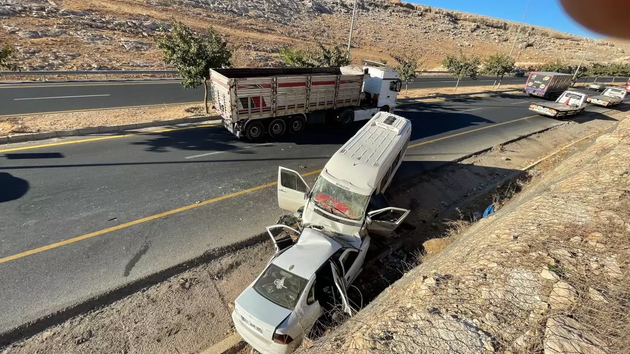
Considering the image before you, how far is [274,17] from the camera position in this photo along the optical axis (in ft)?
205

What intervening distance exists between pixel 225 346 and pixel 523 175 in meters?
12.5

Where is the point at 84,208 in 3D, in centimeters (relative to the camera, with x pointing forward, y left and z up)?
(762, 630, -86)

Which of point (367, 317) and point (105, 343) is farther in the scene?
point (105, 343)

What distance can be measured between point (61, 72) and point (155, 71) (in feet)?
20.9

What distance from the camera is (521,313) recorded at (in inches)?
127

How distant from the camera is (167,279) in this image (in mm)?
5883

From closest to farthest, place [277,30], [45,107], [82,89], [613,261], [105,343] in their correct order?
[613,261] < [105,343] < [45,107] < [82,89] < [277,30]

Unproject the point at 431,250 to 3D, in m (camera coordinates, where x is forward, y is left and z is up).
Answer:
(6.96, -2.90, -1.85)

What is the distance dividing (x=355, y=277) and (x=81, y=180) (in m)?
8.96

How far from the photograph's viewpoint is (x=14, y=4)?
32938 millimetres

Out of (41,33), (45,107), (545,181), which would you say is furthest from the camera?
(41,33)

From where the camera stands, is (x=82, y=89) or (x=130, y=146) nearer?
(x=130, y=146)

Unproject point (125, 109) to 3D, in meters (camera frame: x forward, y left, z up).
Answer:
(15.52, 10.54, 3.74)

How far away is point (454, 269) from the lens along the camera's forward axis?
14.1ft

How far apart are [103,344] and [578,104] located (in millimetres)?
27935

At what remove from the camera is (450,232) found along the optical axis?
7719mm

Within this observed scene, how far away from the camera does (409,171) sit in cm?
1145

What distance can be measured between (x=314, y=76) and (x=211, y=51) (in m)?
5.80

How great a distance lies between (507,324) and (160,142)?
1283 cm

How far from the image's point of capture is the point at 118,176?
9.20 metres

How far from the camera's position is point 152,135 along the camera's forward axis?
12625mm

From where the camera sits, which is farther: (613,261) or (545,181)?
(545,181)
